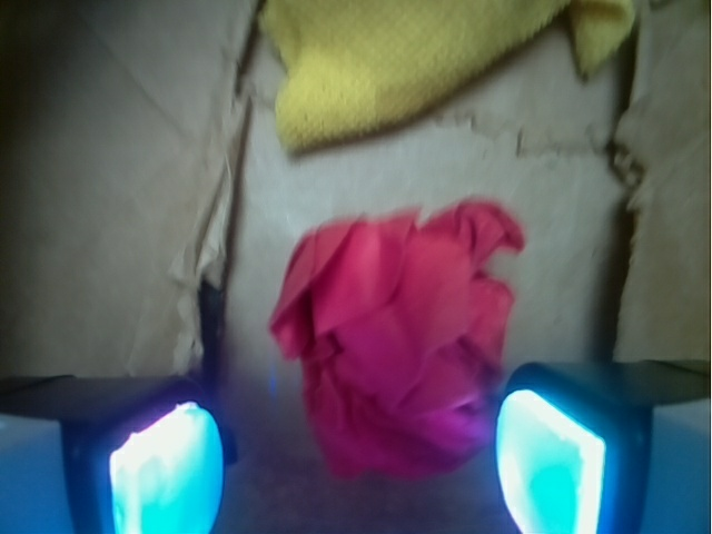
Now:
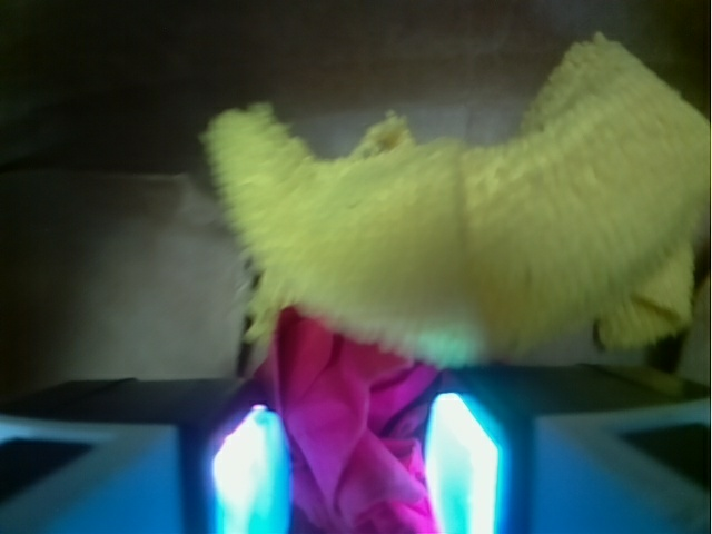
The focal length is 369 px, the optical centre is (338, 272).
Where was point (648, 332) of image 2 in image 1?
[612, 40]
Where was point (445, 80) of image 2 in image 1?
out of view
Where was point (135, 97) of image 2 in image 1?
out of view
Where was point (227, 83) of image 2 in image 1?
out of view
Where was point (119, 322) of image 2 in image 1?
[116, 39]
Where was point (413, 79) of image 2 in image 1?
out of view
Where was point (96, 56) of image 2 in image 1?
out of view
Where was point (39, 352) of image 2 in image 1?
[22, 83]
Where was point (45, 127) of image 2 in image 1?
out of view
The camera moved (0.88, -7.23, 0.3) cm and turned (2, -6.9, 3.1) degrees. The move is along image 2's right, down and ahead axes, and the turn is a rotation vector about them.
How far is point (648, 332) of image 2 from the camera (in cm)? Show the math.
Same point in image 1: (612, 40)
Lens distortion: too large to triangulate
Estimated depth ~ 7.4 cm
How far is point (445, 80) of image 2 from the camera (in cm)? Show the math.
Same point in image 1: out of view, so can't triangulate
Estimated depth ~ 8.1 cm
